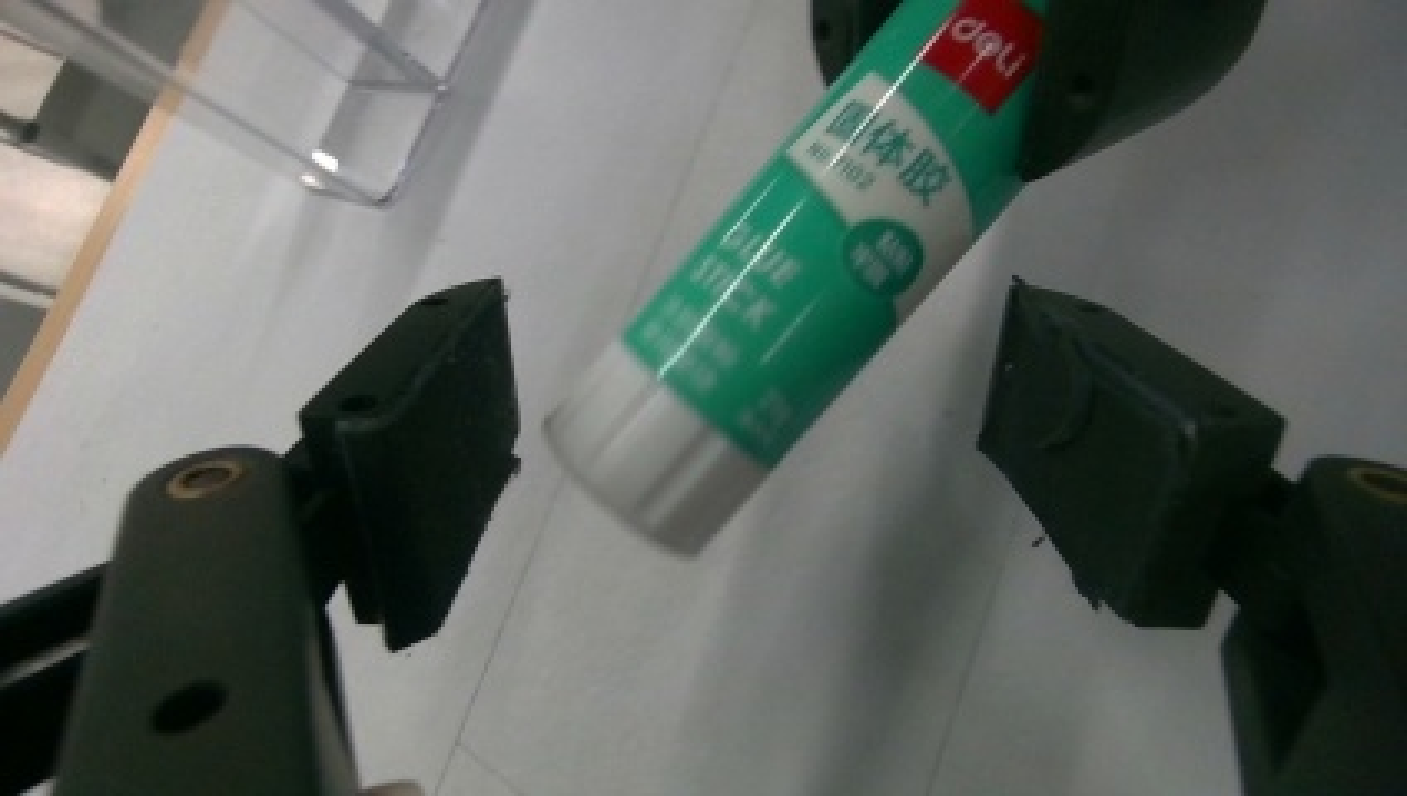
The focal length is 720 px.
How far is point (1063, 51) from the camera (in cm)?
7.0
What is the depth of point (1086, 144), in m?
0.074
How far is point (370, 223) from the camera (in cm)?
23.0
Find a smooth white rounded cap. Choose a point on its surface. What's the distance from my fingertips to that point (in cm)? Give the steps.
Where the fingertips would meet: pixel (735, 367), depth ≈ 10.8 cm
Smooth white rounded cap: pixel (662, 469), depth ≈ 7.9 cm
Forward = object depth − fingertip depth = 7.9 − 10.8 = -2.9 cm
Right of the fingertips ≈ -0.9 cm
Down from the fingertips ≈ 1.2 cm
Total distance = √(forward² + right² + down²) = √((-2.9)² + (-0.9)² + 1.2²) = 3.3 cm
